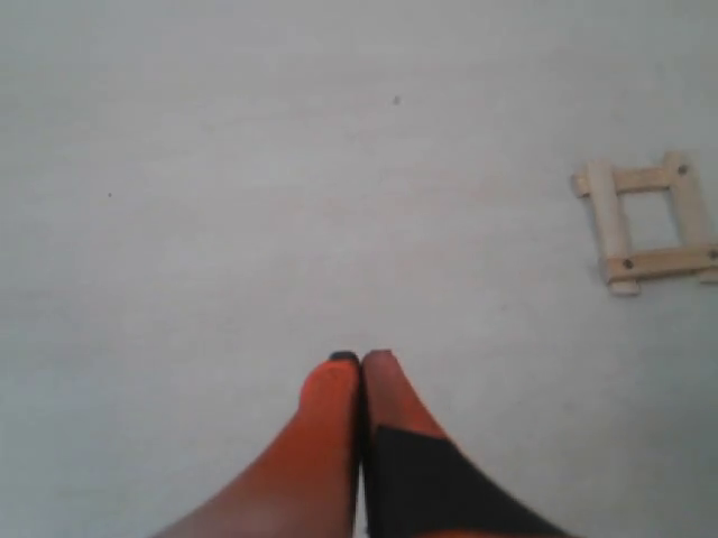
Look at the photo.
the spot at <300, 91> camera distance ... 17 inches
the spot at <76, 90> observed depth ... 15 inches
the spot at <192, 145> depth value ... 15 inches
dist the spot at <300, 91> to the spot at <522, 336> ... 10 inches
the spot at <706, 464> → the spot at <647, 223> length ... 7 inches
